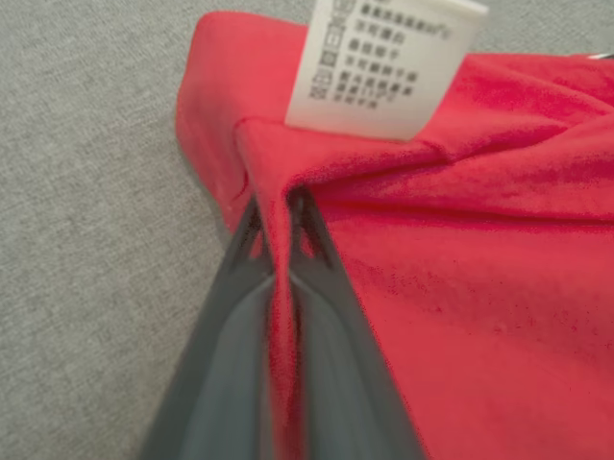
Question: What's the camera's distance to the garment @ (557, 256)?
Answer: 14.2 centimeters.

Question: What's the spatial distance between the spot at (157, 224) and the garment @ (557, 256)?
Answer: 11.6 centimeters.

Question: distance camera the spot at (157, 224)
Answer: 13.5 centimeters.

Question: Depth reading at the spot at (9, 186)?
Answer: 13.0 centimeters.

